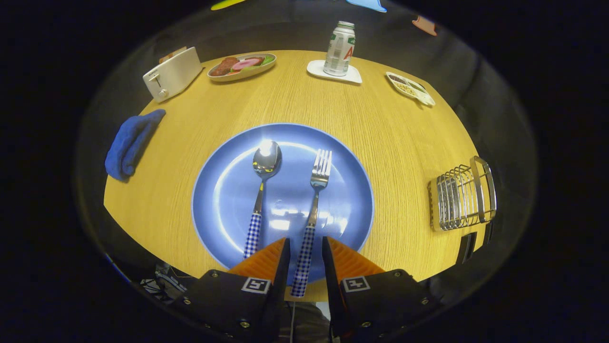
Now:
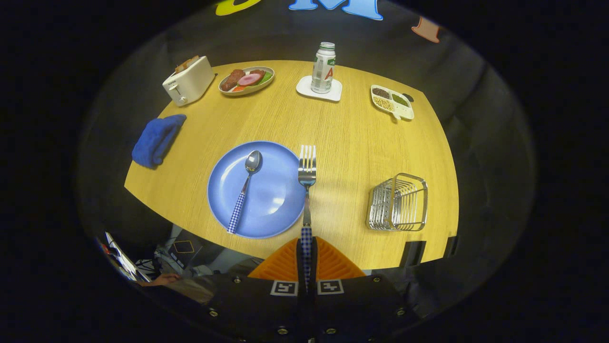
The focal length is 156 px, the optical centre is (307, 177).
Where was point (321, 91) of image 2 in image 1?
[338, 73]
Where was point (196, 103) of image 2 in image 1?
[179, 96]
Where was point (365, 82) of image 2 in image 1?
[377, 69]
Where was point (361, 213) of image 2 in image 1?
[425, 212]
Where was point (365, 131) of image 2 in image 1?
[400, 116]
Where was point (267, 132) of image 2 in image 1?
[280, 116]
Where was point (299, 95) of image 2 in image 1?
[312, 77]
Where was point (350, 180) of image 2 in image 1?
[406, 173]
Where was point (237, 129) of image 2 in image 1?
[234, 116]
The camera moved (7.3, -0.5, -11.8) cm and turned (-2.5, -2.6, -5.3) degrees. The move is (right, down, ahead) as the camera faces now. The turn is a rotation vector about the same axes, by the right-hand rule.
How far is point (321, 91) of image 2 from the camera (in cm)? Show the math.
Match in image 1: (338, 73)
Lens distortion: too large to triangulate
Depth ≈ 39.7 cm
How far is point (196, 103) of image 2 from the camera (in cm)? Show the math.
Match in image 1: (179, 96)
Lens distortion: too large to triangulate
Depth ≈ 38.8 cm
